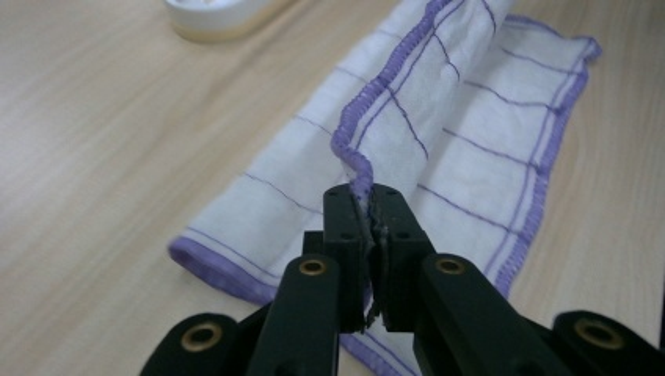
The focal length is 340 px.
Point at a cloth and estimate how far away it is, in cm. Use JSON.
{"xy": [441, 104], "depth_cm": 20.2}
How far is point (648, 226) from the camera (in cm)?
17.1
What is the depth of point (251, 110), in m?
0.20
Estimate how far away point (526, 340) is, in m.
0.05
